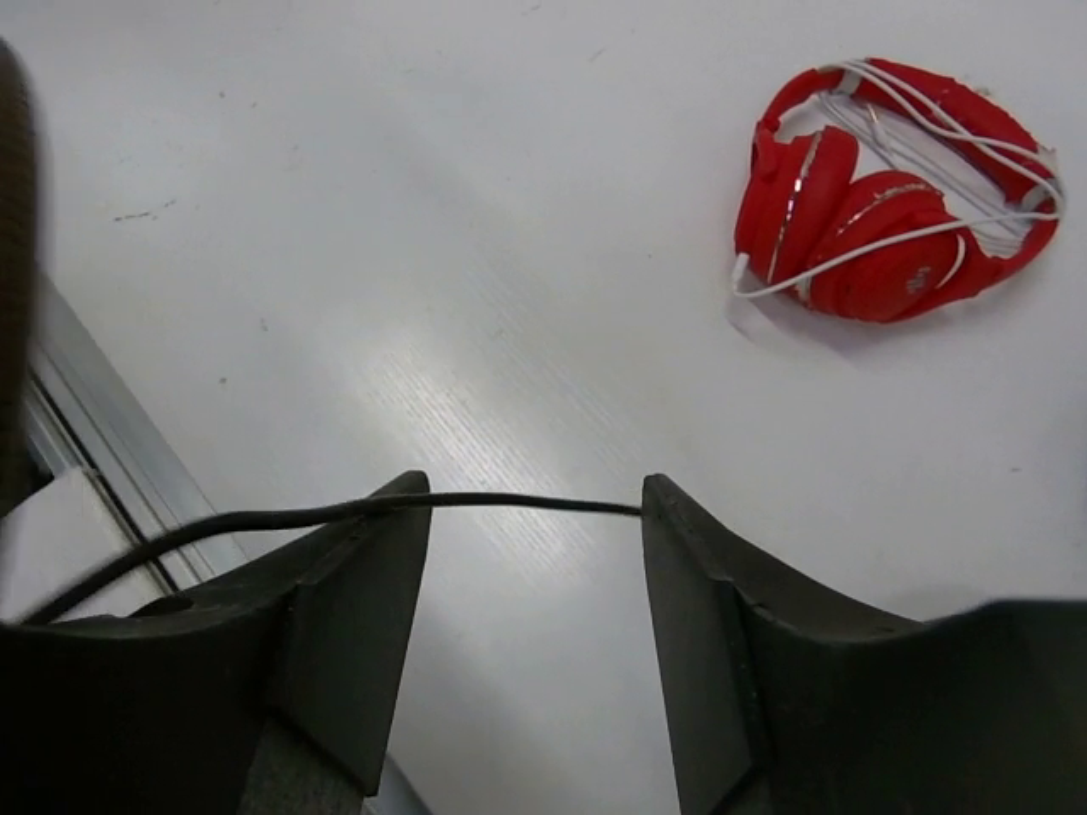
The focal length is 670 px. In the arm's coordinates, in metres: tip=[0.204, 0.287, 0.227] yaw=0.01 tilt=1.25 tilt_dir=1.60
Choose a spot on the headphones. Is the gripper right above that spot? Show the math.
Headphones: at (873, 250)
Going straight down, the gripper lands at: (565, 591)
Error right in the image ≈ 0.157 m
Error up in the image ≈ 0.156 m
Image right, in the arm's axes = (cos(yaw), sin(yaw)) = (cos(0.01), sin(0.01)) = (1.000, 0.010)
Image up, in the arm's axes = (-sin(yaw), cos(yaw)) = (-0.010, 1.000)
Move = error right * image right + error up * image up = 0.157 * (1.000, 0.010) + 0.156 * (-0.010, 1.000) = (0.155, 0.158) m
New position = tip + move = (0.204, 0.287) + (0.155, 0.158) = (0.359, 0.445) m
Distance to move = sqrt(0.155^2 + 0.158^2) = 0.221 m
Lined up (within 0.02 m)? 0.221 >= 0.02, so no
